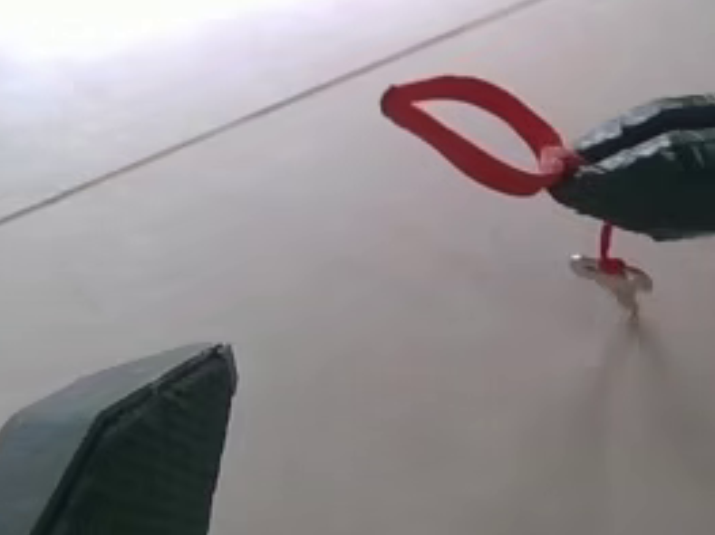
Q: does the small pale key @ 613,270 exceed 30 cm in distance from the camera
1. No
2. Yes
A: 2
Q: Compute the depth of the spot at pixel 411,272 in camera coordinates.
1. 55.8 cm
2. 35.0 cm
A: 2
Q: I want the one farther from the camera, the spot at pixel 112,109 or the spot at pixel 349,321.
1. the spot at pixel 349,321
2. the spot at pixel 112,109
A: 2
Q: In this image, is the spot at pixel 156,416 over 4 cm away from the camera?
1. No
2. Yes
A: 2
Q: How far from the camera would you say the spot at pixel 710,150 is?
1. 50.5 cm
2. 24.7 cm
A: 2
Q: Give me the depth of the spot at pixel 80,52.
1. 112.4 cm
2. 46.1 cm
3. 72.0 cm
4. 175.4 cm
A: 2
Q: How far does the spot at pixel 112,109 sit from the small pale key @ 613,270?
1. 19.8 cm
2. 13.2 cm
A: 1
